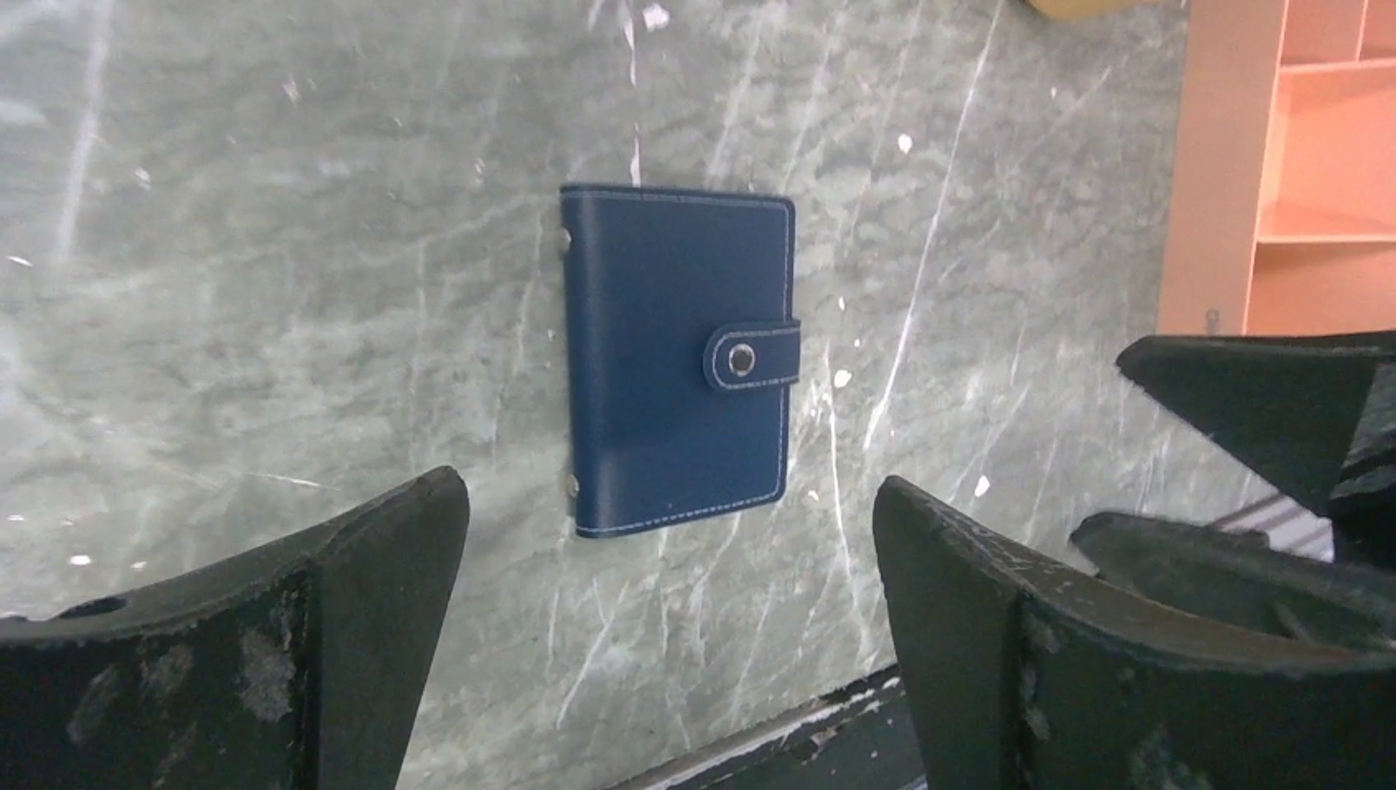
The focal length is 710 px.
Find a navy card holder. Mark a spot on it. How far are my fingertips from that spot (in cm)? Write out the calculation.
Where the fingertips would meet: at (667, 483), depth ~ 14.9 cm
Navy card holder: at (680, 254), depth ~ 21.4 cm
Forward = object depth - fingertip depth = 21.4 - 14.9 = 6.5 cm
Right of the fingertips ~ 0.1 cm
Down from the fingertips ~ -6.1 cm
Distance = sqrt(forward**2 + right**2 + down**2) = sqrt(6.5**2 + 0.1**2 + (-6.1)**2) = 8.9 cm
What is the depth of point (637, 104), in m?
0.217
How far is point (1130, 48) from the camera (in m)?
0.343
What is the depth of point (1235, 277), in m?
0.356
